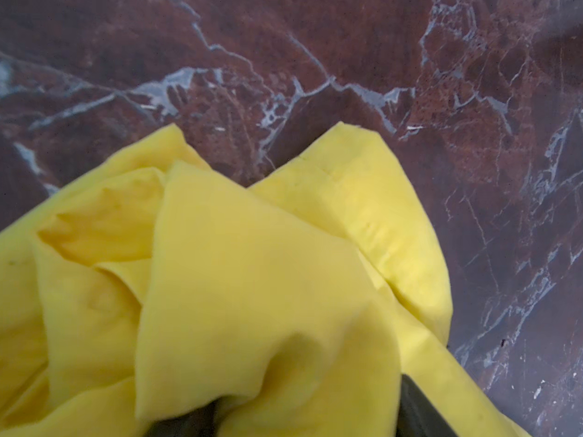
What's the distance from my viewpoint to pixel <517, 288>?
approximately 7.7 inches
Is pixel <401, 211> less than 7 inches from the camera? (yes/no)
yes
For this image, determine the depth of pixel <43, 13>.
approximately 3.4 inches
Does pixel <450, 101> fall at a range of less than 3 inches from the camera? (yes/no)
no
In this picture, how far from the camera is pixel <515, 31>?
approximately 6.7 inches
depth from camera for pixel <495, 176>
approximately 6.9 inches
